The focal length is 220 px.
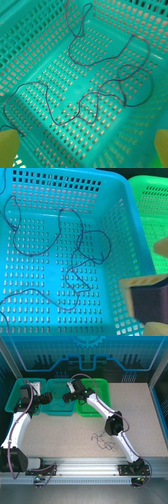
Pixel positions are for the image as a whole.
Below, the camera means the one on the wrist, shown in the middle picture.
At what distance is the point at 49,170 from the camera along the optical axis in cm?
38.6

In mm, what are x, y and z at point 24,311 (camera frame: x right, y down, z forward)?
(-95, 96, 346)

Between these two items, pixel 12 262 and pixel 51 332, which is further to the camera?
pixel 12 262

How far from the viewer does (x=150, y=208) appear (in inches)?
20.39

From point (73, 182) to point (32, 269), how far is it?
17.8 cm

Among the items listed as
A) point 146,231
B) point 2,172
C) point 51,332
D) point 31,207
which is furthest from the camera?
point 146,231

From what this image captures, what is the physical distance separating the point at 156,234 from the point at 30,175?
309mm

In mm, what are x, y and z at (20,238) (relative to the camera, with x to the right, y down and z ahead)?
(-120, -25, 407)

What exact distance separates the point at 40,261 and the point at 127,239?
0.157 metres

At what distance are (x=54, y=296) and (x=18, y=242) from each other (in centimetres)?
12.2

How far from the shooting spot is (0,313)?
0.329 meters

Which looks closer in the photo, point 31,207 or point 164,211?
point 31,207

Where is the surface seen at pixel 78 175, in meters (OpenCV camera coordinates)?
(-0.010, -0.141, 0.403)

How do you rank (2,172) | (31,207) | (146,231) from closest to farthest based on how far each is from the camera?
(2,172), (31,207), (146,231)

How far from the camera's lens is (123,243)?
38.2cm

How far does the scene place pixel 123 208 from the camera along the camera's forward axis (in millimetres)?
399

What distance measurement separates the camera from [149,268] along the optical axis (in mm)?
326

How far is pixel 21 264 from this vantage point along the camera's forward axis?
38.0 centimetres

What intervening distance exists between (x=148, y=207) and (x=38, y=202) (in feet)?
0.817

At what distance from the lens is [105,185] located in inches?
16.67

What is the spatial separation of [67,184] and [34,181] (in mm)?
63

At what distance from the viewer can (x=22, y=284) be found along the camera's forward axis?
1.196ft

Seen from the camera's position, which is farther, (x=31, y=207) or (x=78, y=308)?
(x=31, y=207)
